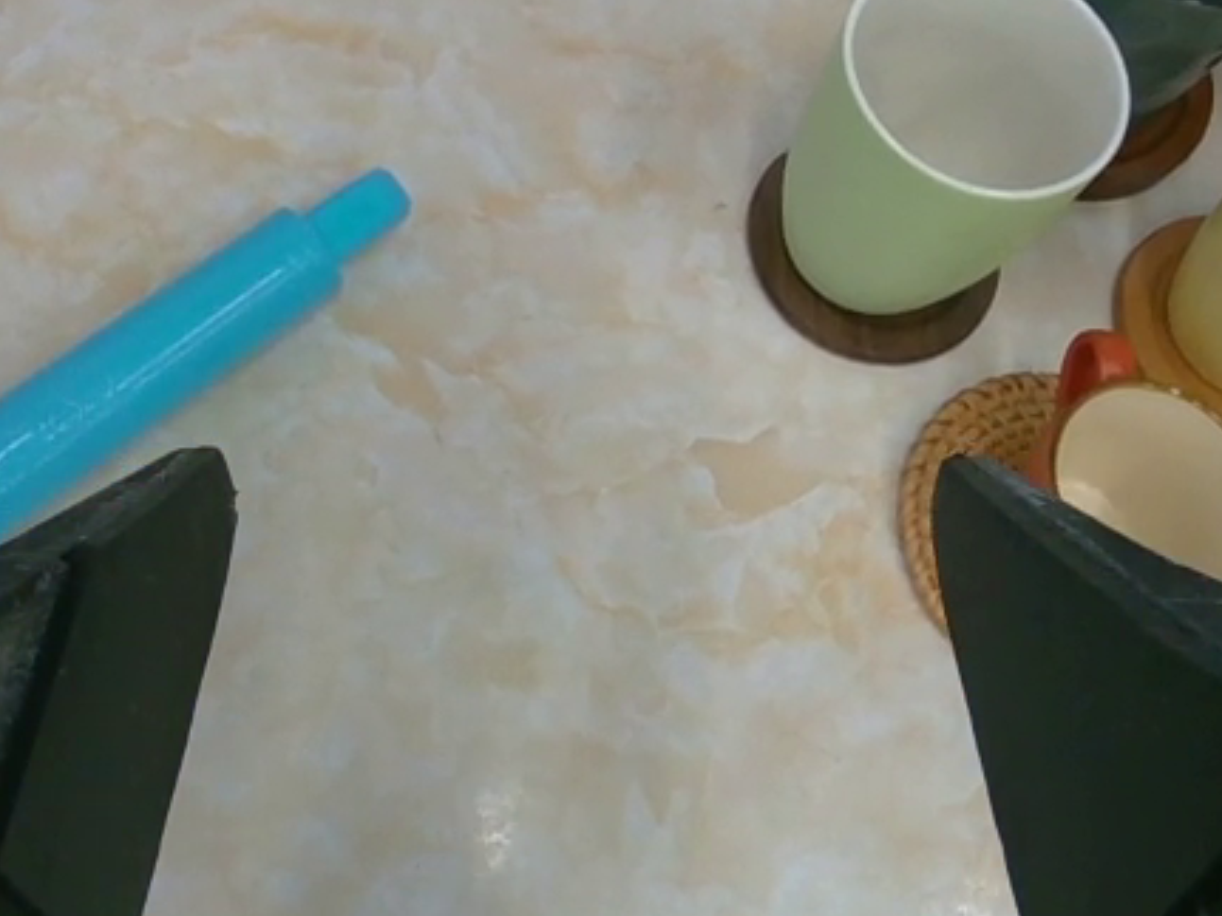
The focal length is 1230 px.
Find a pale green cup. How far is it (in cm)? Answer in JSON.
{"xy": [965, 117], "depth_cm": 38.5}
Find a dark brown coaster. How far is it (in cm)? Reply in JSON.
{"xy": [891, 341], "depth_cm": 41.1}
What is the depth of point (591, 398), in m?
0.399
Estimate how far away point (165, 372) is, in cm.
35.8
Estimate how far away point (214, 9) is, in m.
0.441
